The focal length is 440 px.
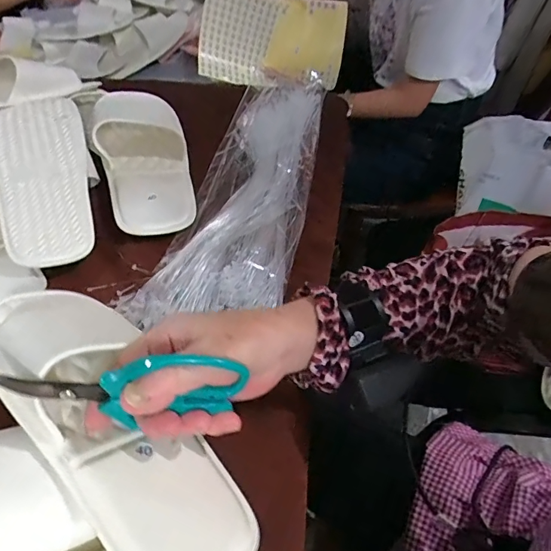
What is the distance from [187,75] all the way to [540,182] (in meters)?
0.763

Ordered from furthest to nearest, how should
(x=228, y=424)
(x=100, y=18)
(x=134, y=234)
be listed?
(x=100, y=18) > (x=134, y=234) > (x=228, y=424)

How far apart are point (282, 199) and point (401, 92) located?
1.686ft

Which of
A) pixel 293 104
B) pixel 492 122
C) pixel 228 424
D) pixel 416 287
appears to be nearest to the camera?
pixel 228 424

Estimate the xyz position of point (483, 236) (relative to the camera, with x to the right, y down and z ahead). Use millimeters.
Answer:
(327, -61, 686)

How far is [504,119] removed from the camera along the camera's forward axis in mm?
762

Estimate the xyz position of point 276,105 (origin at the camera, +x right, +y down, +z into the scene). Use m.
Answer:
(0.001, -0.259, 0.666)

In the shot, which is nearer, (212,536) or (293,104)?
(212,536)

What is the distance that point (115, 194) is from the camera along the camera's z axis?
0.501 metres

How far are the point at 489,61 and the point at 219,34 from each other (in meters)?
0.537

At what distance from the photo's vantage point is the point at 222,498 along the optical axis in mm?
276

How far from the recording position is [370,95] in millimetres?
914

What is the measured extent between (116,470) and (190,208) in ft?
1.021

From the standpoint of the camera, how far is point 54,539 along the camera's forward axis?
0.247 m

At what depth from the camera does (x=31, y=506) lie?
0.248 meters

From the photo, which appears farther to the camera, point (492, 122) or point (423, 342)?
point (492, 122)

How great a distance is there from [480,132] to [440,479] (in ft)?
1.974

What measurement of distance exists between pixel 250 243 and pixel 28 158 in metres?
0.266

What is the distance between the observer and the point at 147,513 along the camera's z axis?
0.249 m

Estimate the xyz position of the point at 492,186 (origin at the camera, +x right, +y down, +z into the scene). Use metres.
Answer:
(0.385, -0.158, 0.773)

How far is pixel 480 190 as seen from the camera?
2.564 feet

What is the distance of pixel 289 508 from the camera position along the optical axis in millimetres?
288

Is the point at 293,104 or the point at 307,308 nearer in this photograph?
the point at 307,308
